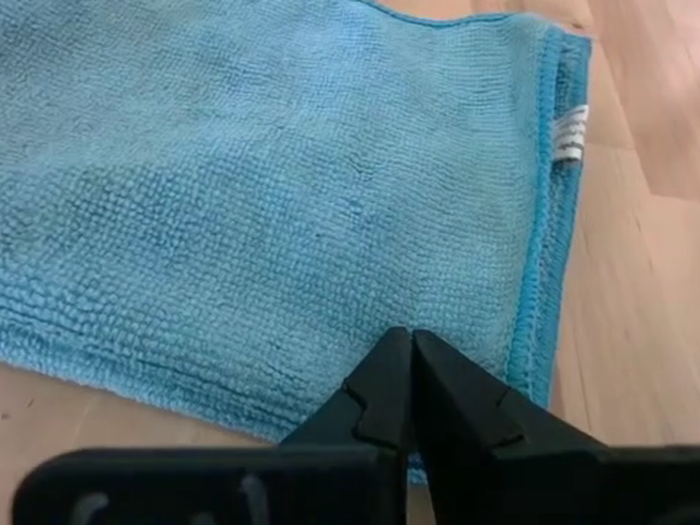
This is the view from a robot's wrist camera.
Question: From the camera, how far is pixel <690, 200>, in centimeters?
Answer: 15.2 cm

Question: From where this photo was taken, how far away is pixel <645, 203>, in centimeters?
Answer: 14.8 cm

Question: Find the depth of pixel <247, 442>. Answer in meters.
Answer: 0.098 m

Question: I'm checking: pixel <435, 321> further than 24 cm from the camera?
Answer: Nope

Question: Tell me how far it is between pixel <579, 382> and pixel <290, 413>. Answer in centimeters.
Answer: 7.0 cm

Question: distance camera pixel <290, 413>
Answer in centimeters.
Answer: 9.9 cm

